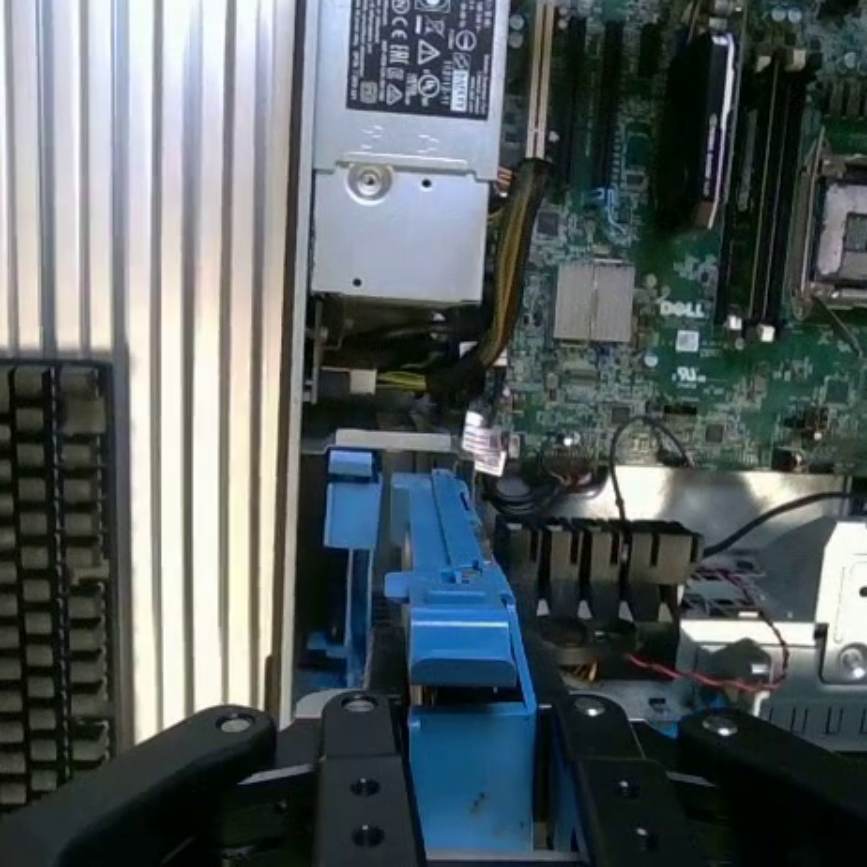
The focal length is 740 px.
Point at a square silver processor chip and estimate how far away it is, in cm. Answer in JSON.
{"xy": [595, 293], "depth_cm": 41.6}
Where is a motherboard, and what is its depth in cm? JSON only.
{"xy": [766, 246], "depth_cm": 41.1}
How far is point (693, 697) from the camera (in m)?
0.369
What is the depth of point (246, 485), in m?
0.449
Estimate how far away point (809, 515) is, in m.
0.458
